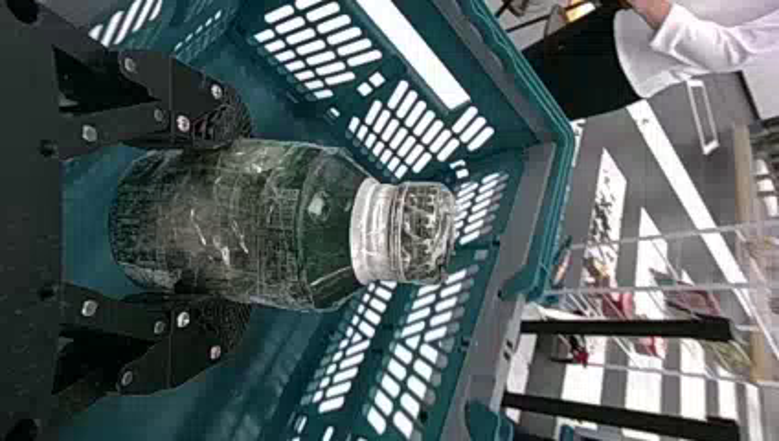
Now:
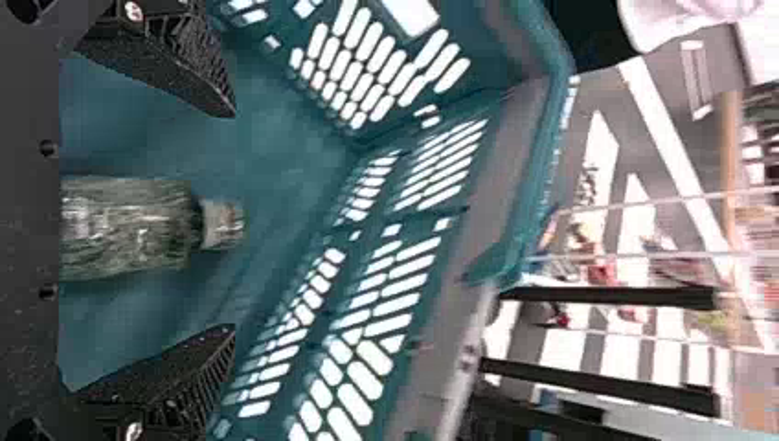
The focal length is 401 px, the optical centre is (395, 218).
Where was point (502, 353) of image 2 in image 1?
[521, 389]
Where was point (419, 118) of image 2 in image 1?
[454, 169]
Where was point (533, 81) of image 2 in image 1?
[544, 145]
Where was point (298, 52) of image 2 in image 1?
[356, 120]
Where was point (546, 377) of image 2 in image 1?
[568, 411]
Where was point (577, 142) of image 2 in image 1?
[588, 178]
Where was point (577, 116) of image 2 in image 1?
[587, 153]
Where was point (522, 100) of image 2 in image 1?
[537, 159]
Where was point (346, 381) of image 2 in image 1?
[411, 374]
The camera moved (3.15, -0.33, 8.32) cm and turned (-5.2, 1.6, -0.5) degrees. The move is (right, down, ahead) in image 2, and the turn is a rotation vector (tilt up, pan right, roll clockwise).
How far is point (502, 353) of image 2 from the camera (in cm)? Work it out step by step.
Match in image 1: (521, 389)
Lens distortion: small
Corrected for the turn = (521, 389) rotated by (5.2, -1.6, 0.5) degrees = (504, 347)
Parallax in y = 347 - 353 = -6 px, too small to triangulate
Depth ~ 201.0 cm
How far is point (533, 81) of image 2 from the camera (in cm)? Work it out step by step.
Match in image 1: (544, 145)
Lens distortion: small
Corrected for the turn = (544, 145) rotated by (5.2, -1.6, 0.5) degrees = (535, 109)
Parallax in y = 109 - 81 = 28 px
Pixels from centre = 109 - 218 = -109 px
Depth = (focal length * move down - pixels from centre * move ahead) / parallax = (401 * (-0.33) - (-109) * 8.32) / 28 = (-132.33 - (-906.88)) / 28 = 774.55 / 28 = 27.7 cm
